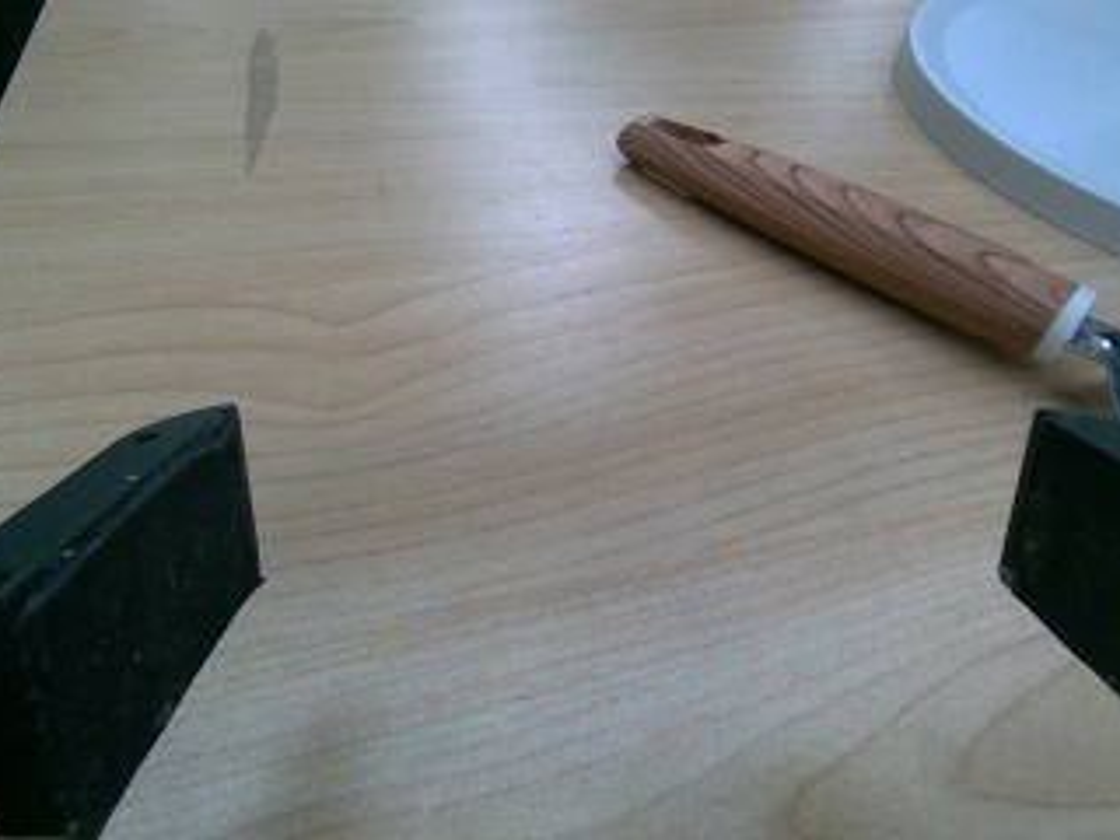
* **length (the handle):** 11.9 cm
* **gripper opening for the handle:** 1.8 cm
* **the handle z-depth:** 16.5 cm
